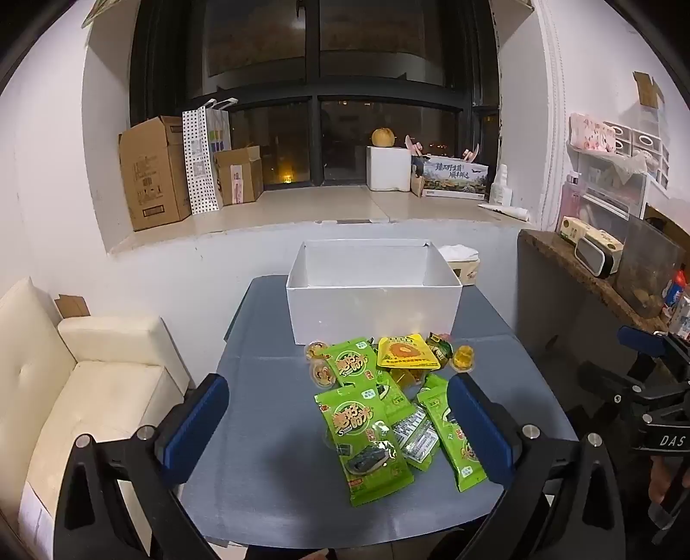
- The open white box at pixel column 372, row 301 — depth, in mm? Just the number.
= 417
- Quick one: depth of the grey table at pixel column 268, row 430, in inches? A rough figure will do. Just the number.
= 13
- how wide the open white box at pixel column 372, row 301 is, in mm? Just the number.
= 283
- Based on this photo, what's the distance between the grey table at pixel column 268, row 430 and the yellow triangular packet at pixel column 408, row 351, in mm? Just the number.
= 231
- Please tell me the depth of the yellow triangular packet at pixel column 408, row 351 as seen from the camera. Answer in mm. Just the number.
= 377
